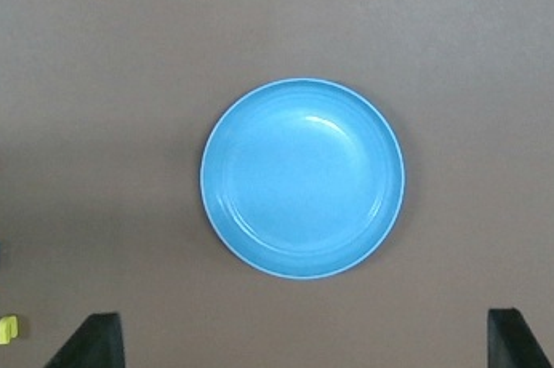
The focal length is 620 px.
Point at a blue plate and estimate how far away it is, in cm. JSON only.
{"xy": [303, 167], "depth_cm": 62.0}
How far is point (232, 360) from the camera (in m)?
0.63
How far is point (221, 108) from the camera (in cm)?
62.3
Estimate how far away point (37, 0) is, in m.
0.62
